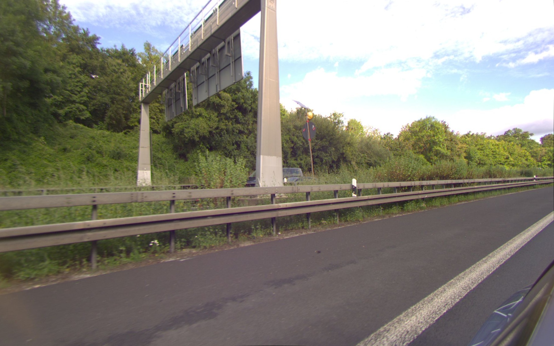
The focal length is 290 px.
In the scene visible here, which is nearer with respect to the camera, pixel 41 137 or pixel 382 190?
pixel 382 190

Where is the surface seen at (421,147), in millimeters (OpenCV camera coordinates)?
(32650, -4774, 63098)

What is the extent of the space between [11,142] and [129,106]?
19.3 m

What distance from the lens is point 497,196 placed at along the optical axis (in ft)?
56.7

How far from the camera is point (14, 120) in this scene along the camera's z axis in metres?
21.2

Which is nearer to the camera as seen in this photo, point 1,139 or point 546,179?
point 1,139

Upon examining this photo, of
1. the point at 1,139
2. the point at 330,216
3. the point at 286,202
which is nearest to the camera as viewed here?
the point at 286,202

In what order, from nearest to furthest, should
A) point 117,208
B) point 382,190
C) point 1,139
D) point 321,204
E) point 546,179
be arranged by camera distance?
point 117,208 → point 321,204 → point 382,190 → point 1,139 → point 546,179

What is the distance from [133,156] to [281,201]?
21185mm

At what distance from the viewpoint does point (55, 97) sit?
30.0 m

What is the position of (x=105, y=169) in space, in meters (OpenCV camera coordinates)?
(-13.27, -0.05, 22.66)

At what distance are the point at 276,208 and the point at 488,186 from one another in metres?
18.4

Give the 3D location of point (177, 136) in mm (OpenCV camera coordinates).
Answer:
(-9089, -2990, 27134)

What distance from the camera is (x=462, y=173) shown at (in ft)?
53.1

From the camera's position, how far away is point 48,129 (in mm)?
24451

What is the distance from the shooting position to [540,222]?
862cm

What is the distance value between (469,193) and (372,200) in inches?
482

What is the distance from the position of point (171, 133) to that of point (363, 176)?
77.2 feet

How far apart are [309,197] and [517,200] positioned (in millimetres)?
13094

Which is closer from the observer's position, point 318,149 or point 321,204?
point 321,204

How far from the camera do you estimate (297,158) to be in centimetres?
3495

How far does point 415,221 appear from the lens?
8532 millimetres

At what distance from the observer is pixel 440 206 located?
13.0 metres
